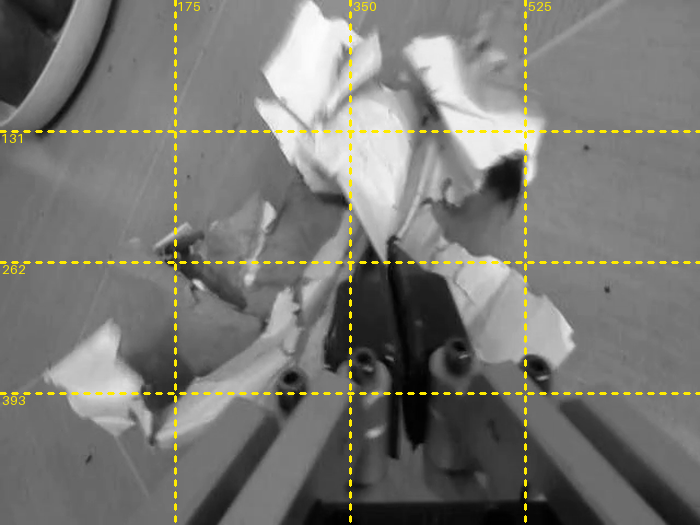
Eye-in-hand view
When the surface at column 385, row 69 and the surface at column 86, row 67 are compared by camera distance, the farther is the surface at column 86, row 67.
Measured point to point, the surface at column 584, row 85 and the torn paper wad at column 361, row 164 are 91 mm apart.
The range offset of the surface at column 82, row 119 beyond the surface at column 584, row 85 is 206 mm.
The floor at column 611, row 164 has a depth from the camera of 127 mm.
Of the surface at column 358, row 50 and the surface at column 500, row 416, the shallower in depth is the surface at column 500, row 416.
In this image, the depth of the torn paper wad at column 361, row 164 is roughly 137 mm.
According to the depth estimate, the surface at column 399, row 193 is 138 mm from the camera.
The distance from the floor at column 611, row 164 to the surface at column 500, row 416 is 98 mm.
